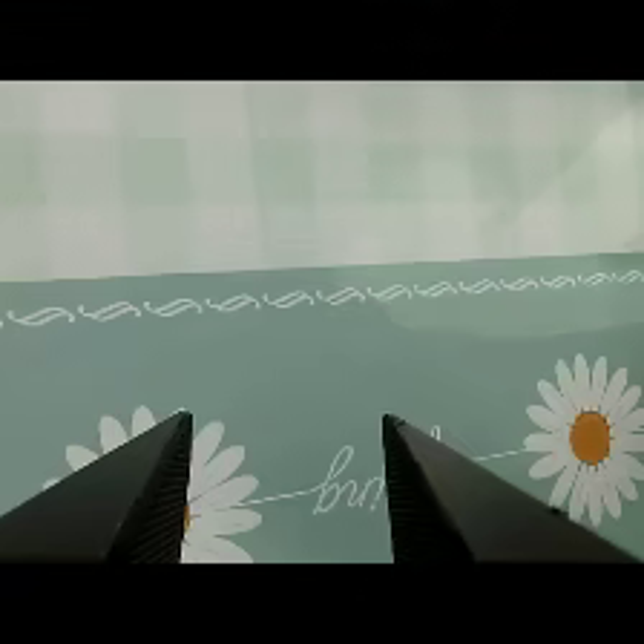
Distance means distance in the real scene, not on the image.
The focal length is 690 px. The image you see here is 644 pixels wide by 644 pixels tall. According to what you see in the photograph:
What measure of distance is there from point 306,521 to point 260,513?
29 mm

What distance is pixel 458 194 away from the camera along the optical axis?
457mm

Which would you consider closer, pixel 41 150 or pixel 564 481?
pixel 41 150

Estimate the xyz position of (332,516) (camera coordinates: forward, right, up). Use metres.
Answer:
(0.404, 0.019, -0.107)

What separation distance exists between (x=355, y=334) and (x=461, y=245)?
3.94 inches

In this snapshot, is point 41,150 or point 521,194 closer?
point 41,150

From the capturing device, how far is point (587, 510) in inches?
18.99

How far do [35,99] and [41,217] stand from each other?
62mm

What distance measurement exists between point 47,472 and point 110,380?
0.181 ft

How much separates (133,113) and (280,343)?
0.495 feet

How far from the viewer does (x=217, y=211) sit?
15.41 inches

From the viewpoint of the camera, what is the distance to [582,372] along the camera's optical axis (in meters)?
0.488

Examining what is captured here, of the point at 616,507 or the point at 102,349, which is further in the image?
the point at 616,507

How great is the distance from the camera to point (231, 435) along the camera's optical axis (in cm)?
38.4

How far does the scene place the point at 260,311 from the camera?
397 millimetres

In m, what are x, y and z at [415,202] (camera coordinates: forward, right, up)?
(0.444, 0.074, 0.084)

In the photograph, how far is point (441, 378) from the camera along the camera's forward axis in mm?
442

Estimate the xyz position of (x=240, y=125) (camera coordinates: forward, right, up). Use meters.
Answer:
(0.400, -0.035, 0.121)

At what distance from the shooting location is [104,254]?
0.365 metres

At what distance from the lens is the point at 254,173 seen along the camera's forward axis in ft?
1.317

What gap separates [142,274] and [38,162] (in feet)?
0.252
